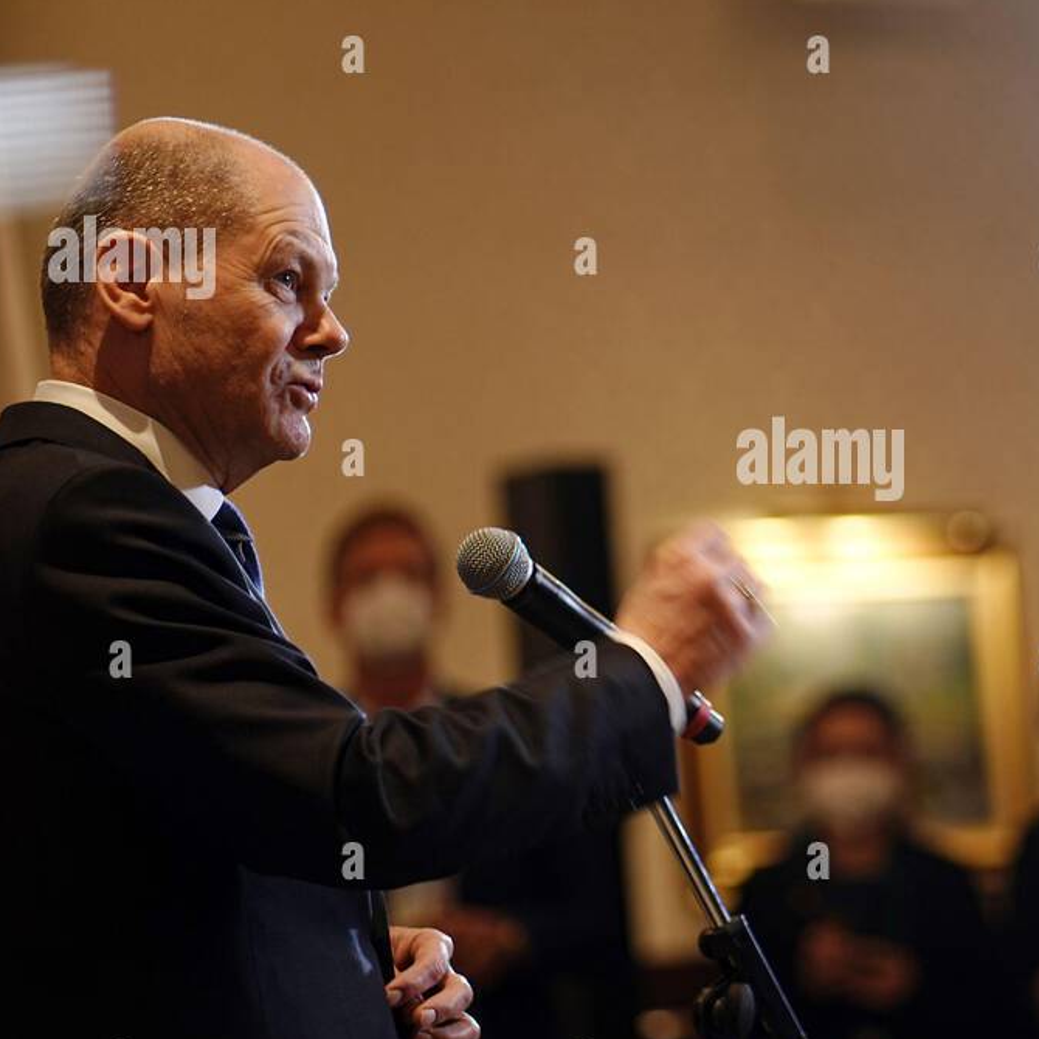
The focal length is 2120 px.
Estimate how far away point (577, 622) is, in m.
1.43
